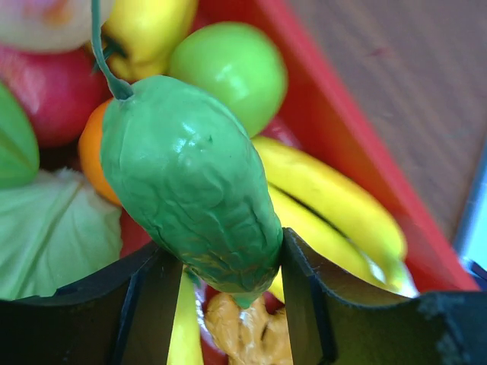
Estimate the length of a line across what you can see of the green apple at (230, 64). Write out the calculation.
Actual size: about 7.4 cm
Edges: (191, 34), (281, 103)
Size in the image = sqrt((281 - 191)^2 + (103 - 34)^2) = 113 px
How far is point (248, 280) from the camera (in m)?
0.12
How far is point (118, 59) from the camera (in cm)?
19.6
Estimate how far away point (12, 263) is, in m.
0.14
